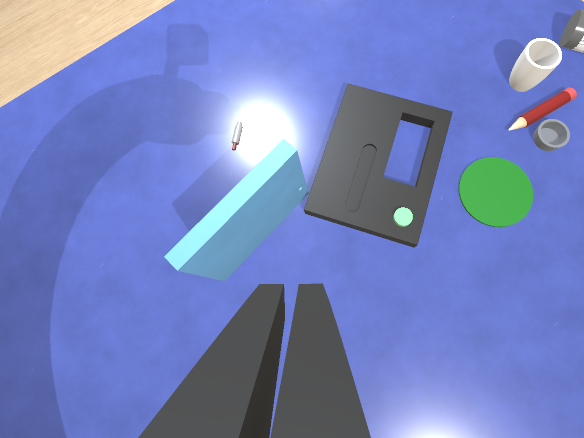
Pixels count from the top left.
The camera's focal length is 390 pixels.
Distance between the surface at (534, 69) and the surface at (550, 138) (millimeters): 105
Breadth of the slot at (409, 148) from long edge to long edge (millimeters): 47
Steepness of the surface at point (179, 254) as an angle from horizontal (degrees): 0
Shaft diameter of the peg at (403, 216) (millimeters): 24
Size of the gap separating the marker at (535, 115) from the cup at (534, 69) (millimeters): 27
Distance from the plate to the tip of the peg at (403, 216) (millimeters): 8
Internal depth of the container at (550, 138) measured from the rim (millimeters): 17
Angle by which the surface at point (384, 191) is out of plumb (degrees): 90
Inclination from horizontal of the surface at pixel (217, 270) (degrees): 90
